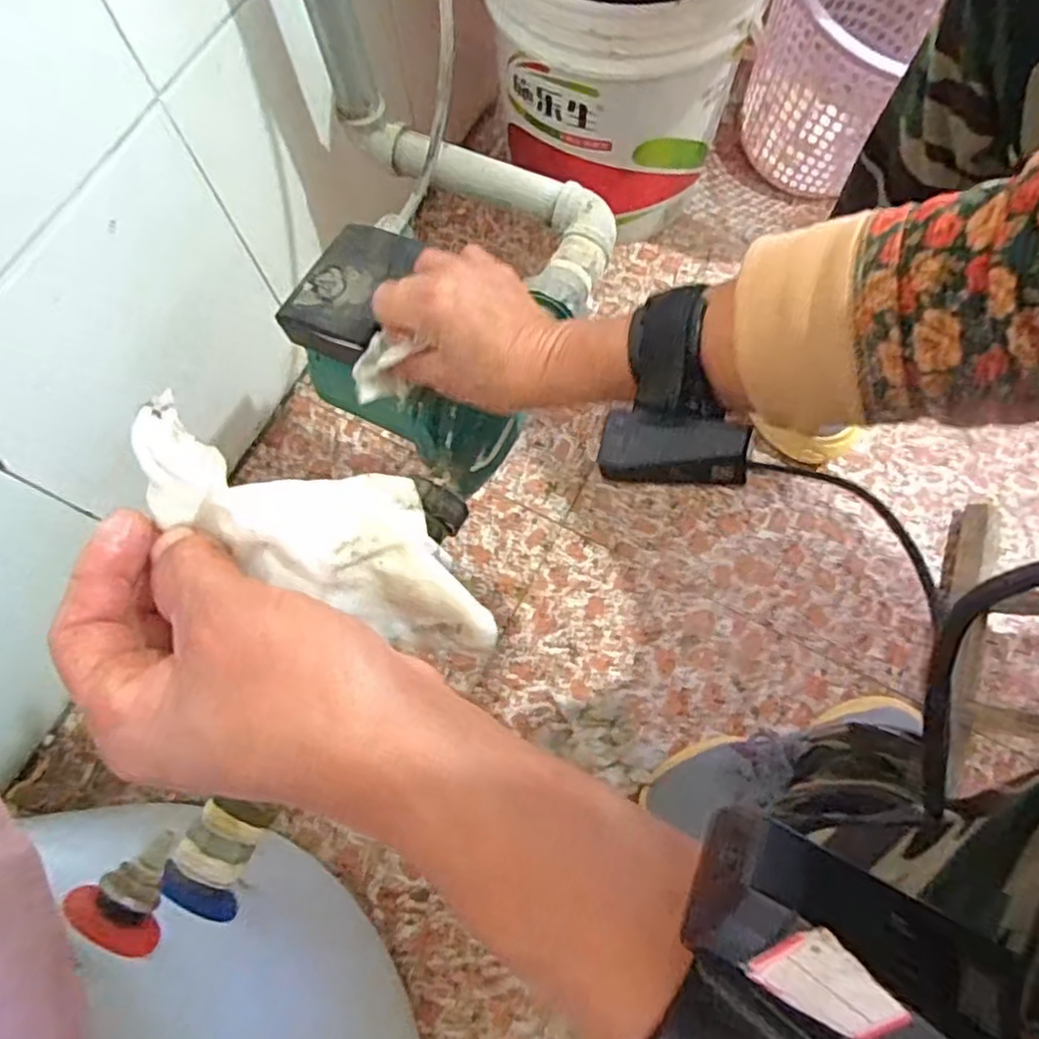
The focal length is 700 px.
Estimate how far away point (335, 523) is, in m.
0.207
